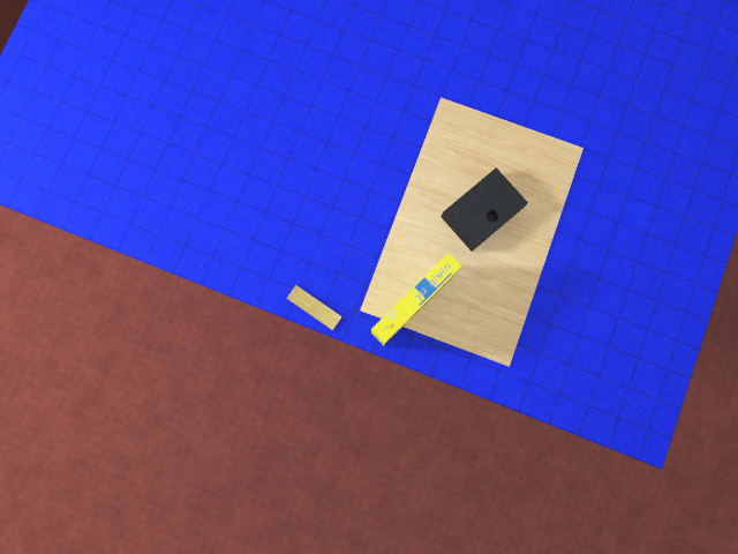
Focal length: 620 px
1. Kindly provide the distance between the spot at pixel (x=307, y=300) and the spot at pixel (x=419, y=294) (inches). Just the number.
8.3
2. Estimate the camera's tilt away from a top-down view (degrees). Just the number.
8
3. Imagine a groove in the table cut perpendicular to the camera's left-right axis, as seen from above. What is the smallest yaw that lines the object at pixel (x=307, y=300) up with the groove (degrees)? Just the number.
56
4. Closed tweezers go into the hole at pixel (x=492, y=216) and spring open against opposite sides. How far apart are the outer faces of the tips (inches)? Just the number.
0.8
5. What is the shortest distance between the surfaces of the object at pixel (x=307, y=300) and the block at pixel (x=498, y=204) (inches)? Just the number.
9.4
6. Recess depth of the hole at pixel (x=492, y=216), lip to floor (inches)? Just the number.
1.0
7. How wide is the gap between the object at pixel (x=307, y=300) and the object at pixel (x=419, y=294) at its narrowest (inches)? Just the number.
2.2
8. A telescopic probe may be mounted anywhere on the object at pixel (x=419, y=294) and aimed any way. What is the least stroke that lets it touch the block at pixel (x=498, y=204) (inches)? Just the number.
2.2
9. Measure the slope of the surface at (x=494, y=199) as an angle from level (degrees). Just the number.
0
